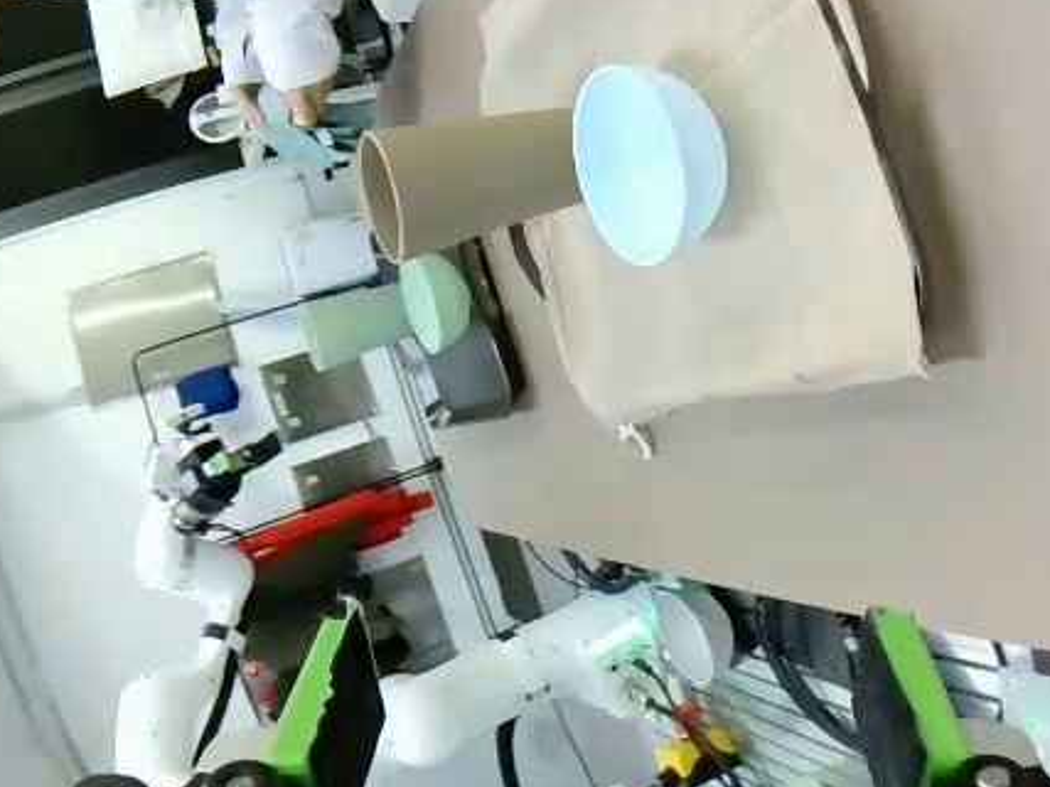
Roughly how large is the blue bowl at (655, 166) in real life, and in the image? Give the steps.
Actual size ~ 10.7 cm
Edges: (650, 70), (650, 264)
Size in pixels = 264 - 70 = 194 px
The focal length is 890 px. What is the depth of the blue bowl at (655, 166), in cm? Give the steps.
Depth = focal length * actual size / size in pixels = 890 * 10.7 / 194 = 49.1 cm
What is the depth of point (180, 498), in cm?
114.9
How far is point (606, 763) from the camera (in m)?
4.440
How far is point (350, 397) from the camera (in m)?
4.597
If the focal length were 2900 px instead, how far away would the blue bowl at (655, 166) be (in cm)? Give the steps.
Depth = focal length * actual size / size in pixels = 2900 * 10.7 / 194 = 159.9 cm
